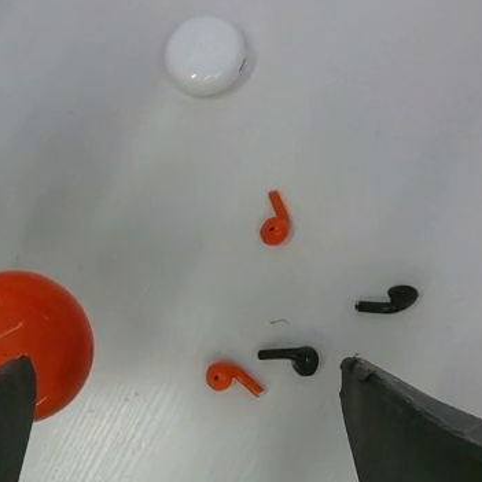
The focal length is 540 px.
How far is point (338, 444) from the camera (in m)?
0.285
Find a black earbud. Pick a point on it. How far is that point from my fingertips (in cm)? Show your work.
Where the fingertips would meet: pixel (186, 368), depth ~ 14.9 cm
Black earbud: pixel (403, 295), depth ~ 28.2 cm
Forward = object depth - fingertip depth = 28.2 - 14.9 = 13.3 cm
Right of the fingertips ~ 11.2 cm
Down from the fingertips ~ -2.3 cm
Total distance = sqrt(forward**2 + right**2 + down**2) = sqrt(13.3**2 + 11.2**2 + (-2.3)**2) = 17.5 cm
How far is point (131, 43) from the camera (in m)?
0.345
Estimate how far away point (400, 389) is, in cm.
11.6
